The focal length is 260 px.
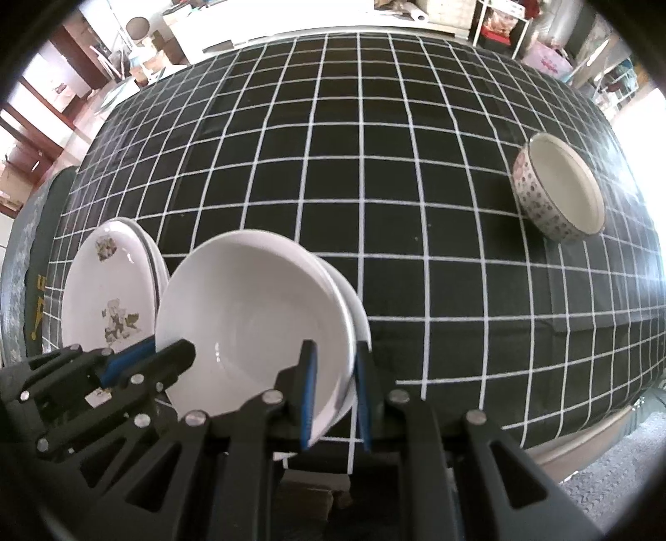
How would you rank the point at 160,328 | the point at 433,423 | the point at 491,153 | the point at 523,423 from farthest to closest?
the point at 491,153 > the point at 523,423 > the point at 160,328 > the point at 433,423

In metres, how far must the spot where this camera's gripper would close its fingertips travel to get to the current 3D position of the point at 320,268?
0.047

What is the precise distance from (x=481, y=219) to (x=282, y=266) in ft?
0.561

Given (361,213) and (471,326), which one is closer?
(471,326)

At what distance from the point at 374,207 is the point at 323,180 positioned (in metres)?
0.051

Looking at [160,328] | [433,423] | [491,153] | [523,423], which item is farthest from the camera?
[491,153]

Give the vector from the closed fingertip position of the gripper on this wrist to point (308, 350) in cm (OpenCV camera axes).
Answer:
(-1.2, -0.8, -2.5)

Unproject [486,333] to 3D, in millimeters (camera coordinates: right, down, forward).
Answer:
(119, 40, 170)

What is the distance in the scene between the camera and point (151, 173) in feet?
0.769

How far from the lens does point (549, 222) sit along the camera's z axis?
144 millimetres

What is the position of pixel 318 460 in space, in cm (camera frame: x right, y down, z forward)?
(-1.2, 13.7, 16.2)

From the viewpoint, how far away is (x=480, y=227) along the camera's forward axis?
0.187m

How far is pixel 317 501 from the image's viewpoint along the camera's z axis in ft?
1.375

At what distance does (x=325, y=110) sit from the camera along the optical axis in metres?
0.225

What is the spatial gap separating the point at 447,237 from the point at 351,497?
22.8cm

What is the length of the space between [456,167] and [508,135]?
0.351 feet

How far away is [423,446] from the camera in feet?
0.176

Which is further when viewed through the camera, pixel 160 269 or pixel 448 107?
pixel 448 107

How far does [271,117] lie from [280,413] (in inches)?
10.89

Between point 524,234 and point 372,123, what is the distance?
0.181 meters

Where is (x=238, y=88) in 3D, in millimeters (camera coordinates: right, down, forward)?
(-128, -261, 250)

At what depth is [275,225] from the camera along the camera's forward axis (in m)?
0.202

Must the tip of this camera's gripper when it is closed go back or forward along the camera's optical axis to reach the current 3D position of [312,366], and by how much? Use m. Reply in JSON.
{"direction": "back", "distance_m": 0.033}

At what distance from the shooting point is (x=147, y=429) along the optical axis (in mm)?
61

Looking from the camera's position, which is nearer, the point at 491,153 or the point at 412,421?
the point at 412,421

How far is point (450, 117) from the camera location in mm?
213

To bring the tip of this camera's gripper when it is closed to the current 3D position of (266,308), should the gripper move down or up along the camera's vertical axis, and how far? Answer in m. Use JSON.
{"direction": "up", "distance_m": 0.021}
